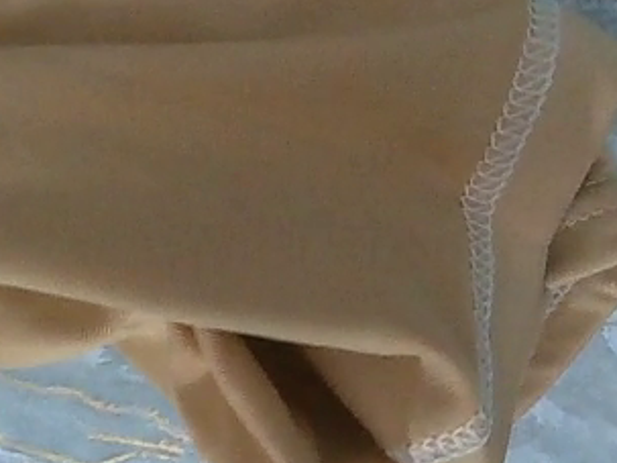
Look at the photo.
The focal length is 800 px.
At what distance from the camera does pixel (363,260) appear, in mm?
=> 128 mm
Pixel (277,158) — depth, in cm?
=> 13.1 cm
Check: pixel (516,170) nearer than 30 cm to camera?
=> yep
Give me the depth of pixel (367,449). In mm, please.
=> 138 mm
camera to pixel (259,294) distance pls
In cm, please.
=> 12.2 cm
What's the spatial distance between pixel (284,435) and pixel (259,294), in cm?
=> 2.4 cm
